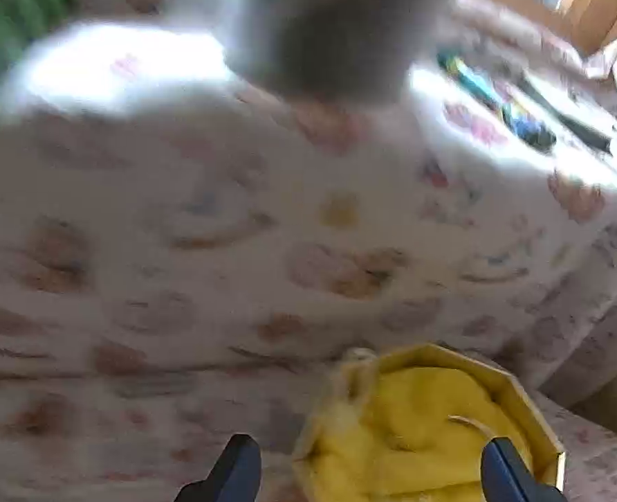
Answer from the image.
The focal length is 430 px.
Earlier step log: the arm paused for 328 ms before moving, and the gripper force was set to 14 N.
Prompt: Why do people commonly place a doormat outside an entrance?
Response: People commonly place a doormat outside an entrance so that dirt and moisture can be wiped from shoes before entering.

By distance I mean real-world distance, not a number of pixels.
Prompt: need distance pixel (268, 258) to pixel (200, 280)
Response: 1.1 inches

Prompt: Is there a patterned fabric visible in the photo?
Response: Yes, a patterned fabric is visible in the photo.

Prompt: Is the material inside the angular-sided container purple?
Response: No, the material inside the angular-sided container is yellow.

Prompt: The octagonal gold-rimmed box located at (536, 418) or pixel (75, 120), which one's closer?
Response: pixel (75, 120)

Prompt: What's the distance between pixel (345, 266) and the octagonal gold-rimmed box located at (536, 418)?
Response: 4.7 inches

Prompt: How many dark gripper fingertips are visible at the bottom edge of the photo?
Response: Two fingertips

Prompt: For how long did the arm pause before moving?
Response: 328 ms

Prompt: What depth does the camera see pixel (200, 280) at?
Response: 6.5 inches

